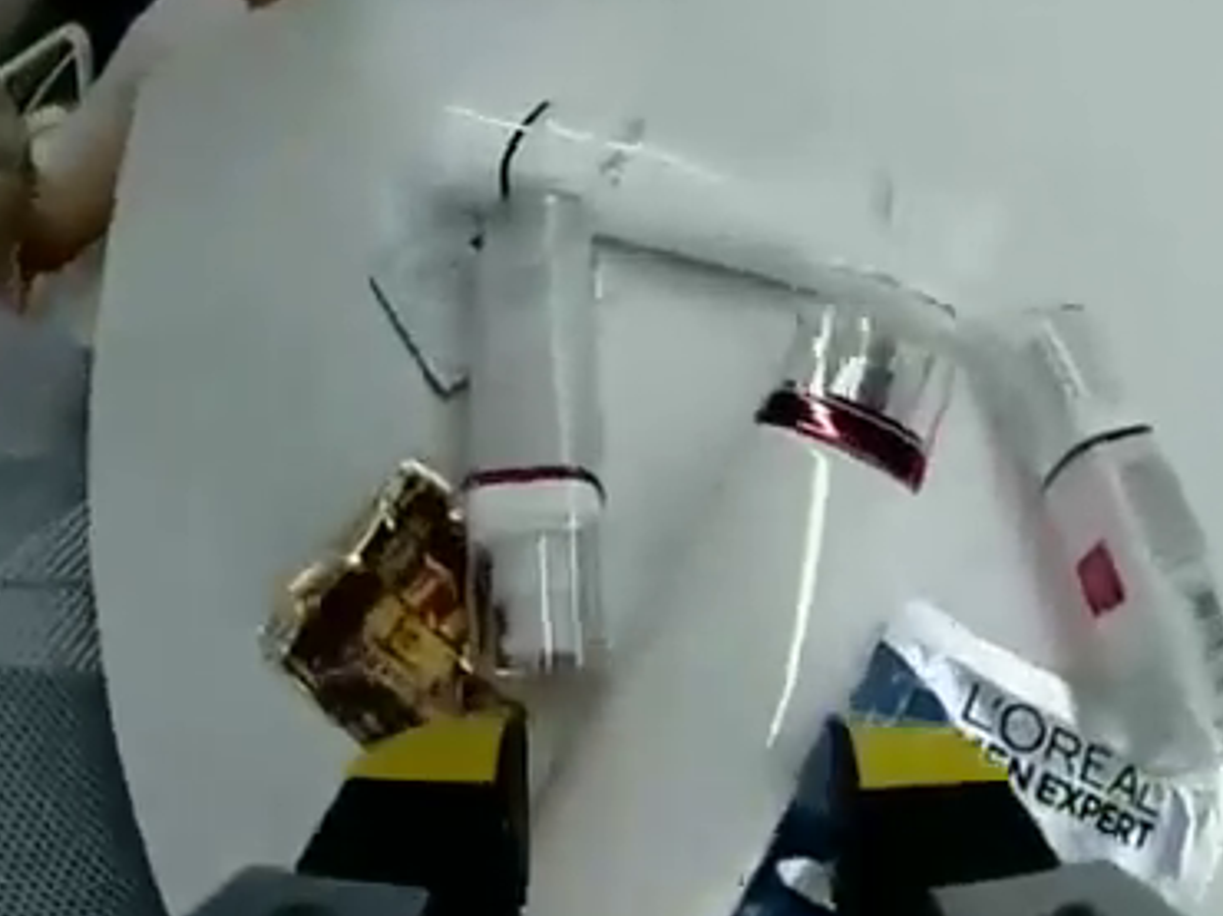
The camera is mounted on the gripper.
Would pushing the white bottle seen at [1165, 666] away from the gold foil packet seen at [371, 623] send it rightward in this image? yes
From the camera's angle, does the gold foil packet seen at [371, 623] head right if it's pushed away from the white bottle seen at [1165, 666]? no
